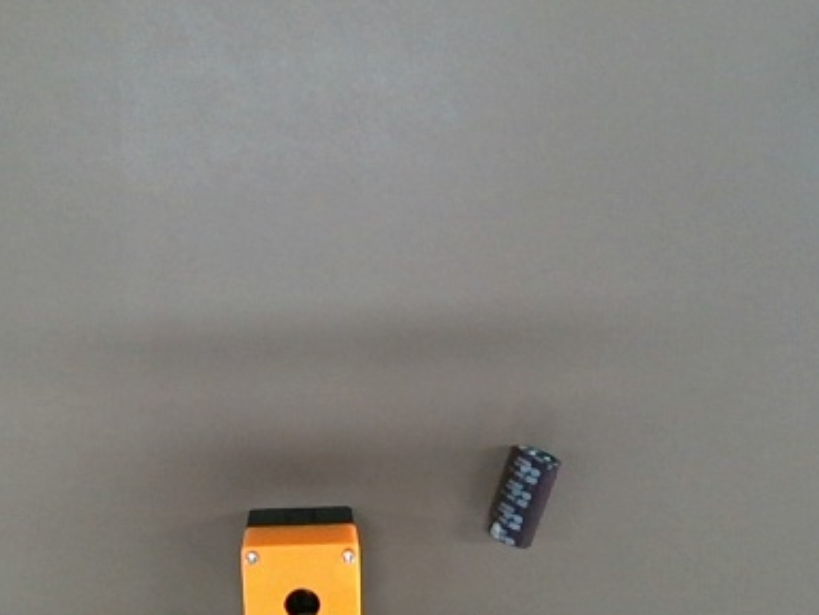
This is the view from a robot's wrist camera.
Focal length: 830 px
the orange cube box depth estimate: 19.9 inches
